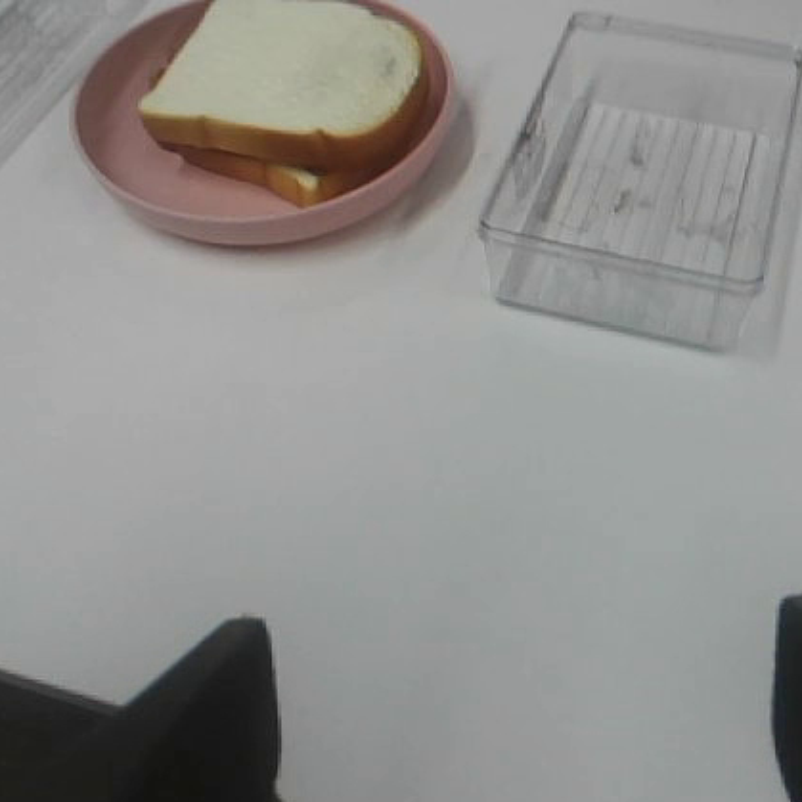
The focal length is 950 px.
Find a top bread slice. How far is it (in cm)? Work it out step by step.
Location: (312, 85)
Endpoints: (173, 59), (424, 101)
Size in the image = sqrt((424 - 173)**2 + (101 - 59)**2) = 254 px
True size ~ 13.3 cm
Distance = focal length * true size / size in the image = 950 * 13.3 / 254 = 49.7 cm
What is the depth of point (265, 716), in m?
0.11
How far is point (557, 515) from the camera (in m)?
0.40
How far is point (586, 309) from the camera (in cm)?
45.8
